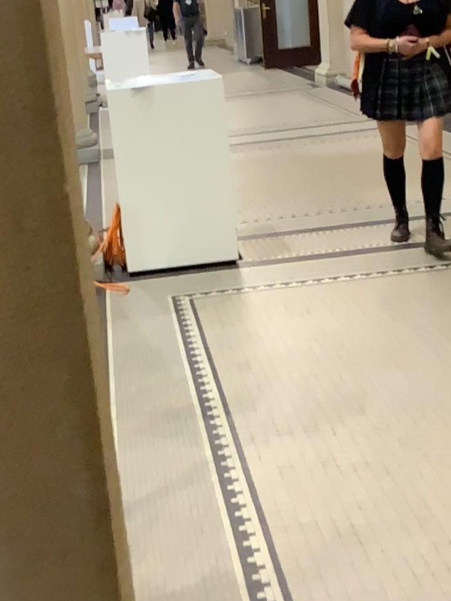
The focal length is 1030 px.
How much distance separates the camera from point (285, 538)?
2775mm

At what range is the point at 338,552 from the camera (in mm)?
2688

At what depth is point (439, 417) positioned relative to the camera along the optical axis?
343cm

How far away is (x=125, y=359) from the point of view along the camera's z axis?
4172 mm

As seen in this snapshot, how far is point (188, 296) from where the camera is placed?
494 cm

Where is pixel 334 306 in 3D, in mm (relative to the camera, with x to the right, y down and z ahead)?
(484, 25, 4627)

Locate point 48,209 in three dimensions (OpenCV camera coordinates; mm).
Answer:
(-138, -71, 791)

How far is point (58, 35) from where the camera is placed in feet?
2.55

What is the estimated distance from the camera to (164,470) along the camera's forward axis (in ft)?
10.6

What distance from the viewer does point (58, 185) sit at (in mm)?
789

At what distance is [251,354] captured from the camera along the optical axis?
4149 mm
